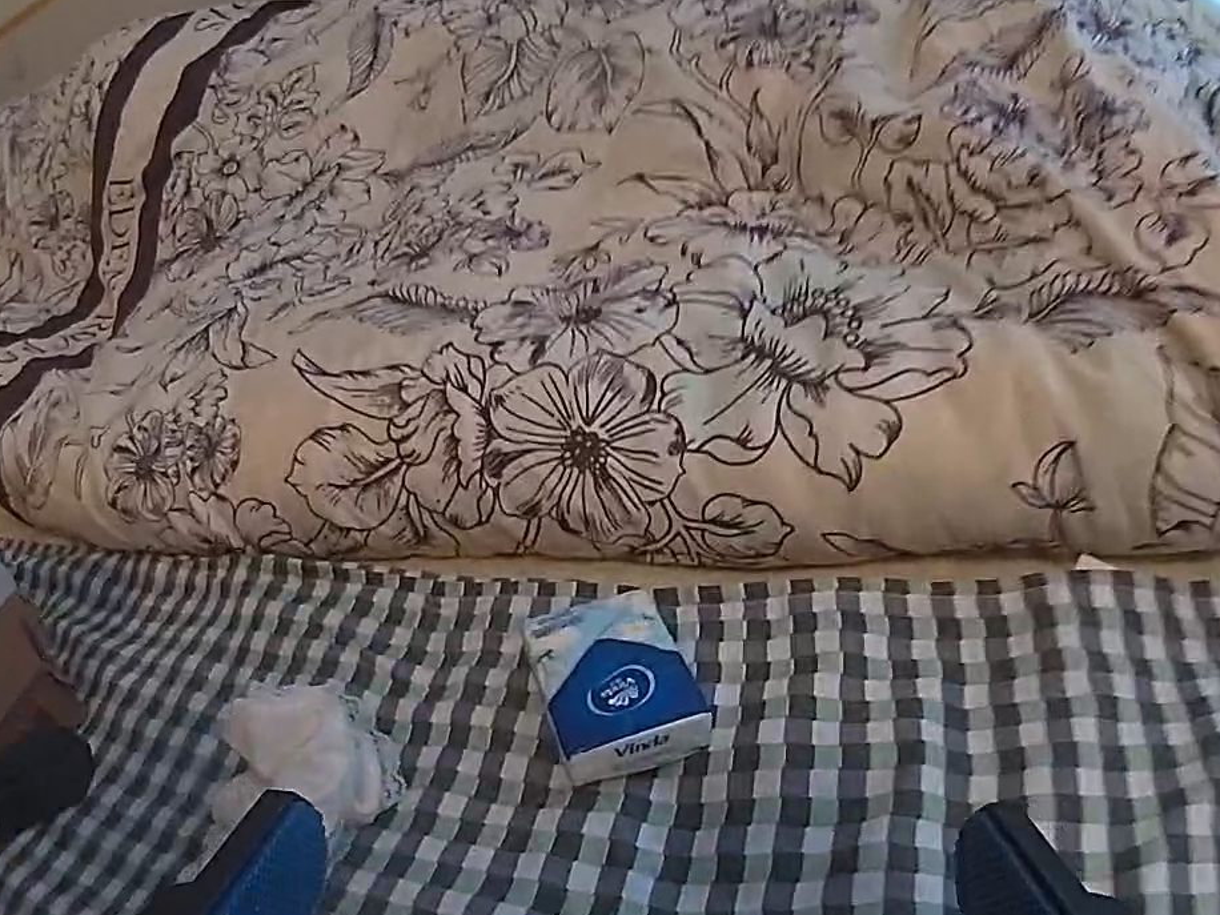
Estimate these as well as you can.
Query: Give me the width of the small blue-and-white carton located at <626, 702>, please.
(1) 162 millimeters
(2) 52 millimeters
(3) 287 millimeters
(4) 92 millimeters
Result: (2) 52 millimeters
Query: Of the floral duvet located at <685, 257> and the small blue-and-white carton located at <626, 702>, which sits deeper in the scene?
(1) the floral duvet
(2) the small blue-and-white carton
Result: (1) the floral duvet
